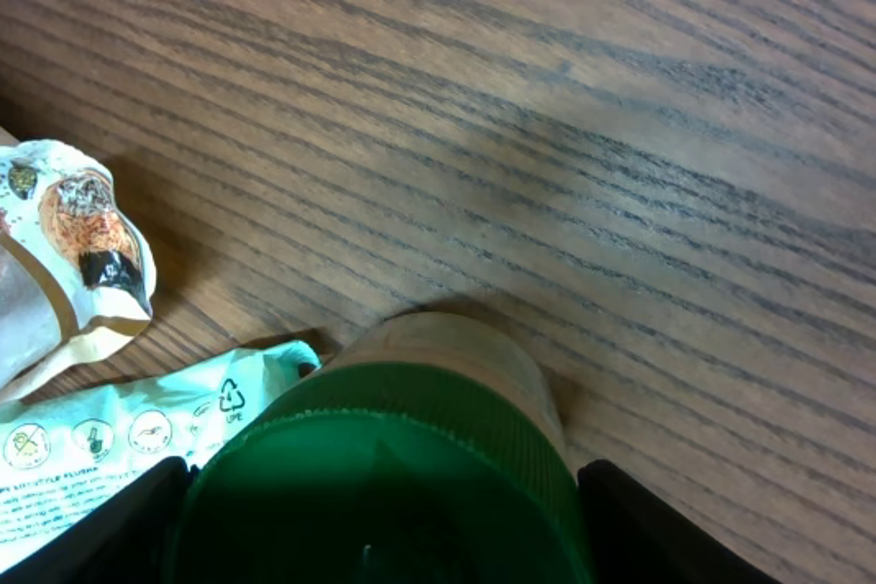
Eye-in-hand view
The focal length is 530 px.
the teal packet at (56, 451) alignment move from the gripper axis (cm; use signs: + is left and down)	[10, 4]
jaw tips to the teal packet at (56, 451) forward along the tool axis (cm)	5
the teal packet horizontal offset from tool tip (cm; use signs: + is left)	10
